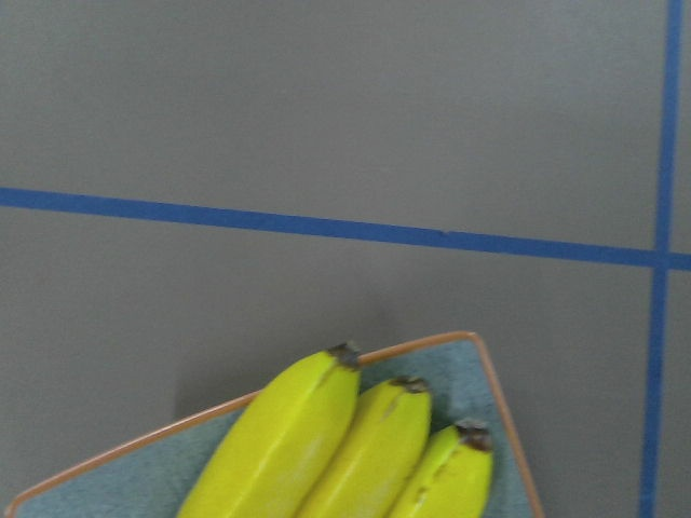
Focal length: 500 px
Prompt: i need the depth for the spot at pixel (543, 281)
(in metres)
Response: 0.293 metres.

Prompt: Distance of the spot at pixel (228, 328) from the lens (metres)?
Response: 0.275 metres.

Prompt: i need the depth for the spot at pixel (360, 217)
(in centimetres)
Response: 28.6 centimetres.

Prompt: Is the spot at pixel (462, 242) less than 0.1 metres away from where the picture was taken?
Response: No.

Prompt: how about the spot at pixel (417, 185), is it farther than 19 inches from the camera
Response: No.

